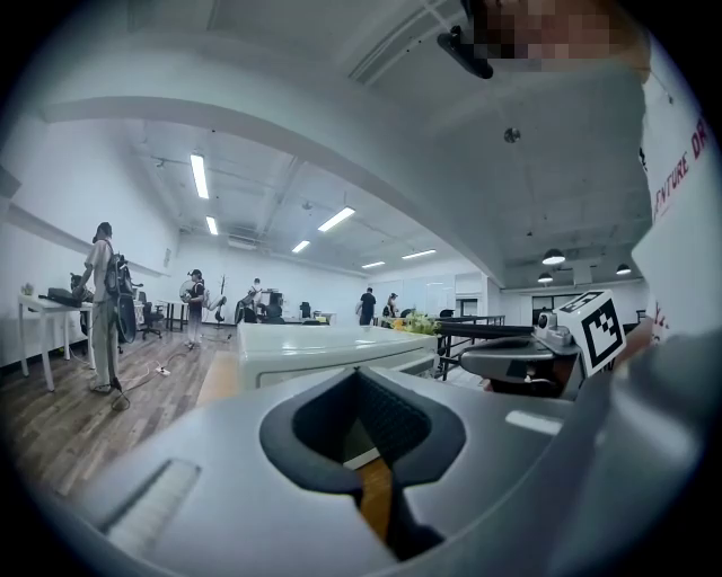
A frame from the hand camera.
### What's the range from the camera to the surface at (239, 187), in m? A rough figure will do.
2.94 m

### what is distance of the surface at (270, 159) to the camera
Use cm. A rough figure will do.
233 cm

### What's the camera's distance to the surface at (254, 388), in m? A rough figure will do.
0.15 m

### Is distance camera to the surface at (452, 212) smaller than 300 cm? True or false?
true

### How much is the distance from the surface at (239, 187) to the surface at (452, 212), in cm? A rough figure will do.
409 cm

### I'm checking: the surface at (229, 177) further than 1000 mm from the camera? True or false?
true

